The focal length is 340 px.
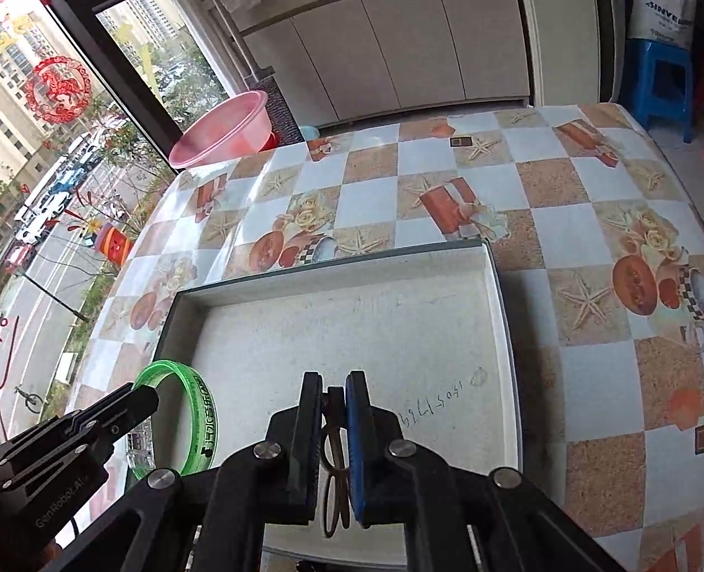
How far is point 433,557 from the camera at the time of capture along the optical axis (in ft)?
0.137

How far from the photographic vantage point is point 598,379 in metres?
0.182

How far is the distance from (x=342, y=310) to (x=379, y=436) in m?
0.197

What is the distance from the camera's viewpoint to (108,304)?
1.293 feet

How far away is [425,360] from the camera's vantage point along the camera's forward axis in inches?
9.15

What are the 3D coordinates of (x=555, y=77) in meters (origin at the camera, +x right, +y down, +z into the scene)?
(0.776, -0.783, 0.941)

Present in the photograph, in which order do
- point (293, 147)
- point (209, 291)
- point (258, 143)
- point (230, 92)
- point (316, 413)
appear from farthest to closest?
point (230, 92) > point (258, 143) > point (293, 147) > point (209, 291) > point (316, 413)

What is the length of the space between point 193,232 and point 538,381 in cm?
42.5

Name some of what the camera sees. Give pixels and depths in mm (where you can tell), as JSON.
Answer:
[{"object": "brown braided ring", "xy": [334, 475]}, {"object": "tray", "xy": [499, 307], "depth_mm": 207}]

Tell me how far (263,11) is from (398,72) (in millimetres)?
603

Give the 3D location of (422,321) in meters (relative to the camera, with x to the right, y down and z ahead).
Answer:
(0.052, 0.026, 0.250)

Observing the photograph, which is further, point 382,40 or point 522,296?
point 382,40

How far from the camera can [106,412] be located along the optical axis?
144mm

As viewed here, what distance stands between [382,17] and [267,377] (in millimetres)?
1319

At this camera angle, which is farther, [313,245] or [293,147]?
[293,147]

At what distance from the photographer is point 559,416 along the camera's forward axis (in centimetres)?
18.1

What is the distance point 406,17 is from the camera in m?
0.977

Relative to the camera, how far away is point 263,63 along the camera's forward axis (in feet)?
3.917
